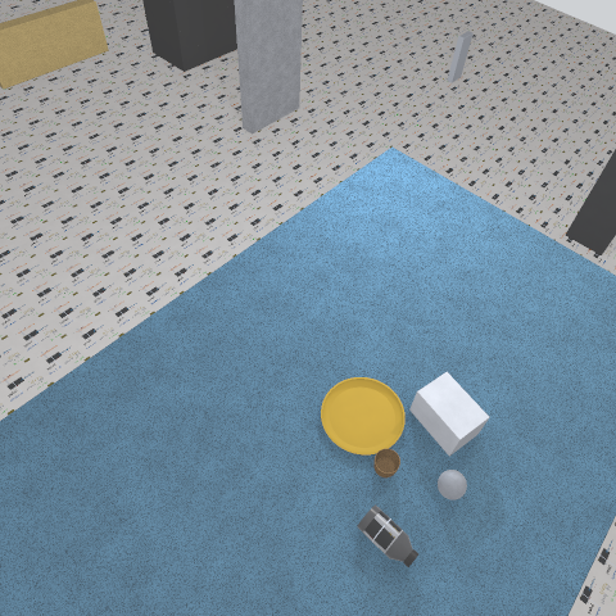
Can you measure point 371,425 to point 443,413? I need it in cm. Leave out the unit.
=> 16
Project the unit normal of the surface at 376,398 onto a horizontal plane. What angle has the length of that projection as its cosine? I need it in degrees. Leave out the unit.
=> 89
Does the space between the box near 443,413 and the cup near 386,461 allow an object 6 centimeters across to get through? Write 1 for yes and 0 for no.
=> 1
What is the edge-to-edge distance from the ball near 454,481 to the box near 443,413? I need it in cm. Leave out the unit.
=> 4
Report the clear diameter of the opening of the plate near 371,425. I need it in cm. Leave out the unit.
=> 17
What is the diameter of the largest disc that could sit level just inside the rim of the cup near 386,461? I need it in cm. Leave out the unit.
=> 5
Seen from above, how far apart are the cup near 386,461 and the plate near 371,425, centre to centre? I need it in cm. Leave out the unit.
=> 12
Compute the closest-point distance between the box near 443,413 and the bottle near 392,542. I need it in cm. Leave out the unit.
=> 19
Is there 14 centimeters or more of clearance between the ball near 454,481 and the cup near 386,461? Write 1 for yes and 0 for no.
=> 0
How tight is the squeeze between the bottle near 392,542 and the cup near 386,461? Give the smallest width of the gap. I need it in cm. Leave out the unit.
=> 6
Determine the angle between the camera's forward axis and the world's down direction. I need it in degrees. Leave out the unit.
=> 37
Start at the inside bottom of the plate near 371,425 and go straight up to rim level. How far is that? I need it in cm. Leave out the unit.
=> 1
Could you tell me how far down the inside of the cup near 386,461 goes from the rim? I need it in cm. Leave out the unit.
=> 3
